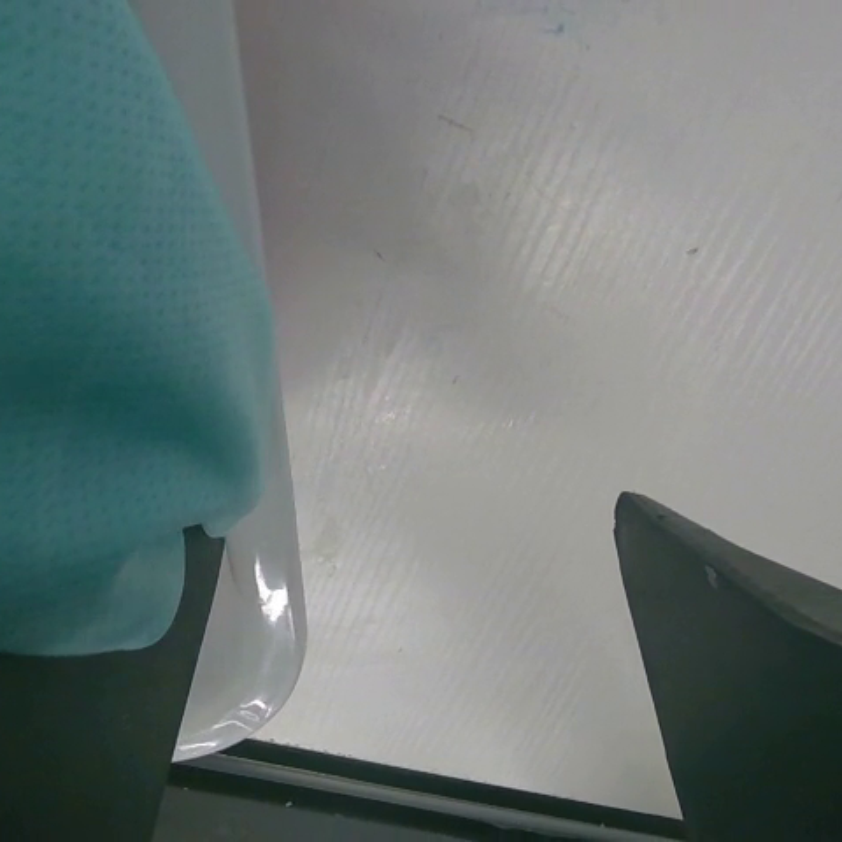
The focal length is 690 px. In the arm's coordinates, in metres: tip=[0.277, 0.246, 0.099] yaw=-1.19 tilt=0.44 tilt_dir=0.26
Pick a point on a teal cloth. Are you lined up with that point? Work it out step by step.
Teal cloth: pixel (69, 367)
Spot straight below the gripper: (406, 371)
Error right in the image ~ -0.051 m
Error up in the image ~ 0.046 m
Image right, in the arm's axes = (cos(yaw), sin(yaw)) = (cos(-1.19), sin(-1.19)) = (0.372, -0.928)
Image up, in the arm's axes = (-sin(yaw), cos(yaw)) = (0.928, 0.372)
Move = error right * image right + error up * image up = -0.051 * (0.372, -0.928) + 0.046 * (0.928, 0.372) = (0.024, 0.064) m
New position = tip + move = (0.277, 0.246) + (0.024, 0.064) = (0.301, 0.310) m
Length of the move = sqrt(0.024**2 + 0.064**2) = 0.068 m
Lined up (within 0.02 m)? 0.068 >= 0.02, so no
